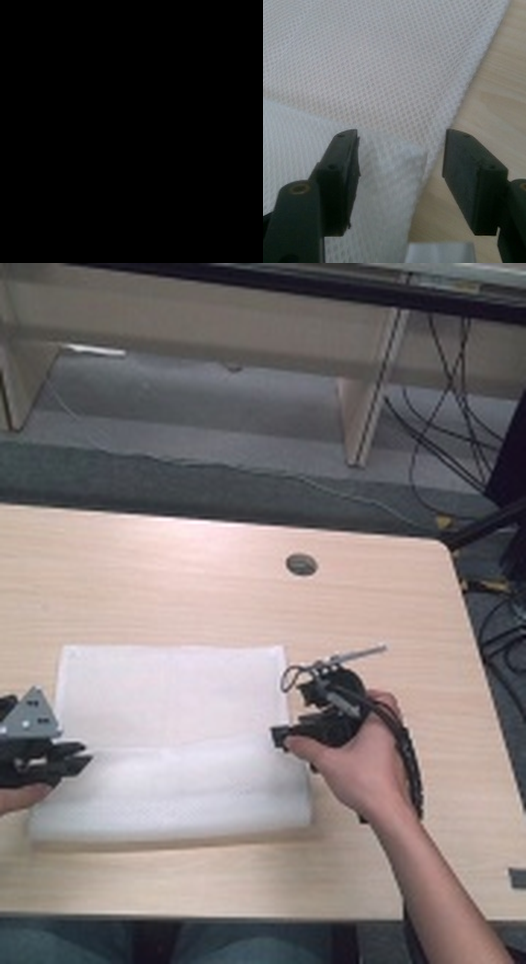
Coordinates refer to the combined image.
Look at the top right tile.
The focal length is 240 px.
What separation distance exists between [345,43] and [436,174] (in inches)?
5.02

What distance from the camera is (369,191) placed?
12.8 cm

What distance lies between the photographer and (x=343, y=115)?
18.0 cm

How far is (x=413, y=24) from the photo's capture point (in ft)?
0.64

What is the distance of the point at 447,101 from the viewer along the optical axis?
0.574ft

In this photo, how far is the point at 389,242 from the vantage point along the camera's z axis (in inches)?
4.62

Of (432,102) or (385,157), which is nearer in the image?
(385,157)

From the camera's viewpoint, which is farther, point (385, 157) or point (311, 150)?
point (311, 150)

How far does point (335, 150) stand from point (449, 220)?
10.7 centimetres

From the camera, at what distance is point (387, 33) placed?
0.638 feet

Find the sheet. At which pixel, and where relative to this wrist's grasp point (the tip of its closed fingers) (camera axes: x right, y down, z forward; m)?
(367, 66), offset (-0.023, -0.058, 0.076)

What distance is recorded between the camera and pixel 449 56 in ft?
0.61

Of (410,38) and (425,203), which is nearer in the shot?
(425,203)

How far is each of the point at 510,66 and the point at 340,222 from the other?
167mm

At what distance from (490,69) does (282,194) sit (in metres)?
0.17

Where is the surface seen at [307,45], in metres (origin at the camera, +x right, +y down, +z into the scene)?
(-0.074, -0.073, 0.198)

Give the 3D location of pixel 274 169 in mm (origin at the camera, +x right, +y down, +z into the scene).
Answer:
(-84, 26, 162)

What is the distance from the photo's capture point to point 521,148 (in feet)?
0.55
